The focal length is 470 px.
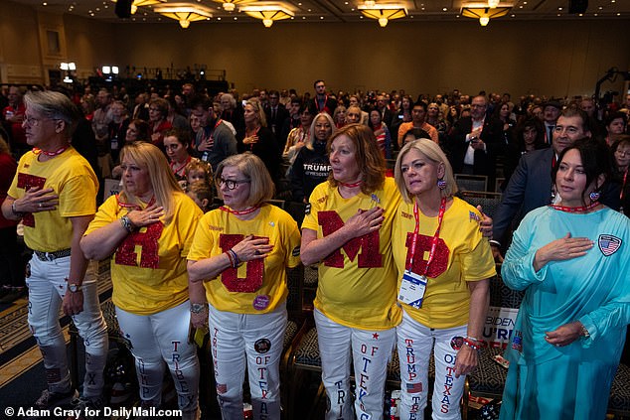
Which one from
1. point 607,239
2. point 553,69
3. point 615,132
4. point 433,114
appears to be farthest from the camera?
point 553,69

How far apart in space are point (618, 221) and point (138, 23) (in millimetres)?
24775

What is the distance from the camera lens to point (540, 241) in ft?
5.93

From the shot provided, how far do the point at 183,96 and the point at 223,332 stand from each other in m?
9.34

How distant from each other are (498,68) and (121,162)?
69.1 ft

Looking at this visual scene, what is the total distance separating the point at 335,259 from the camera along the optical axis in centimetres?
196

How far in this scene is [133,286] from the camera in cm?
214

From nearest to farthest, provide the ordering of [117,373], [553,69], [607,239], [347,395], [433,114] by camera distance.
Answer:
[607,239] → [347,395] → [117,373] → [433,114] → [553,69]

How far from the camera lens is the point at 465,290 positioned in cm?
185

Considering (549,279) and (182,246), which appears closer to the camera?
(549,279)

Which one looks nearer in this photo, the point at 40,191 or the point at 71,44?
the point at 40,191

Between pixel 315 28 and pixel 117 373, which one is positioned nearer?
pixel 117 373

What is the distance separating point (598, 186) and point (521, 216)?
6.45ft

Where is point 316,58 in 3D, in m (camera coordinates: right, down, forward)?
(0.07, -7.07, 21.89)

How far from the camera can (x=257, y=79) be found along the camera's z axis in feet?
74.4

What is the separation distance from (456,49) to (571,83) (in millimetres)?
4948

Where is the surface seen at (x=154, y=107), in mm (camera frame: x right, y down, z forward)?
(-1736, -1107, 5094)

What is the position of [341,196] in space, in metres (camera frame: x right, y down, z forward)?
(0.11, -0.06, 2.02)

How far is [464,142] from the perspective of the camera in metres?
5.43

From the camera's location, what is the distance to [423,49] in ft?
68.2

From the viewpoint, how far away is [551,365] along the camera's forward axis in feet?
6.05

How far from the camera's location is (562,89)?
1983cm

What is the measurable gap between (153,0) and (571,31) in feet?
52.6
